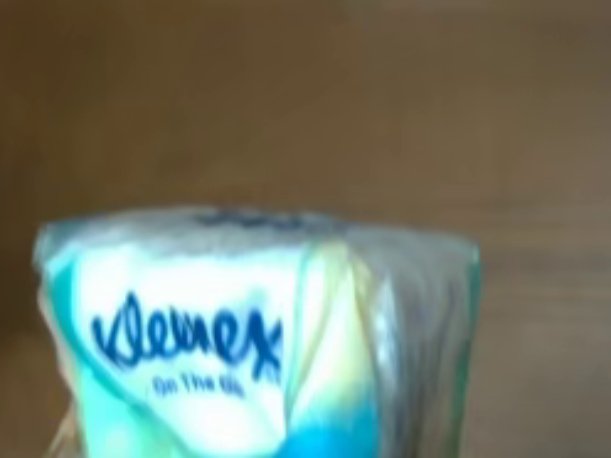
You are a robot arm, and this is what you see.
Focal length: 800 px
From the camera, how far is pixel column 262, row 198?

43.2 centimetres

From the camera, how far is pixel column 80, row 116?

50.5 centimetres

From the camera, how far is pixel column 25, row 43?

54.3 centimetres

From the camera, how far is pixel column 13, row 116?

52.9 centimetres

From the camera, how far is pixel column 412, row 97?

41.1 centimetres

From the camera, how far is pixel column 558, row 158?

37.0 centimetres

